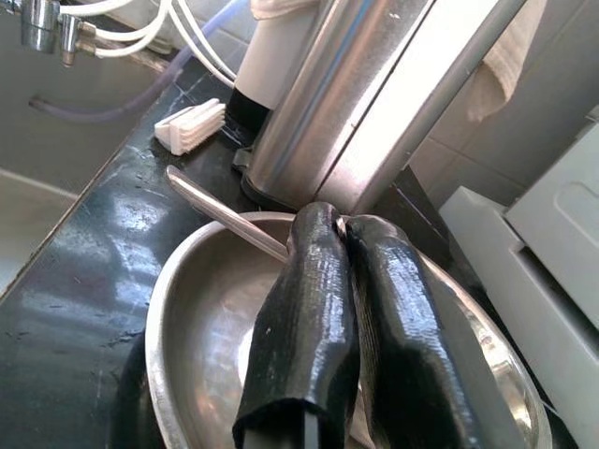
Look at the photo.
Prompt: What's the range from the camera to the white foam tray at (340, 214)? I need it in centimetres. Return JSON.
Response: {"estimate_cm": null}

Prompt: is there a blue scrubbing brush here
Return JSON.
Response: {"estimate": false}

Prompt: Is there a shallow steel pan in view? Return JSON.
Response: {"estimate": true}

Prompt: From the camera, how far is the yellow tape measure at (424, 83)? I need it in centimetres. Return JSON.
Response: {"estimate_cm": null}

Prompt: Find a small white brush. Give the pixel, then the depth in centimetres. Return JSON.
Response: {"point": [190, 125], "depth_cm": 29.1}

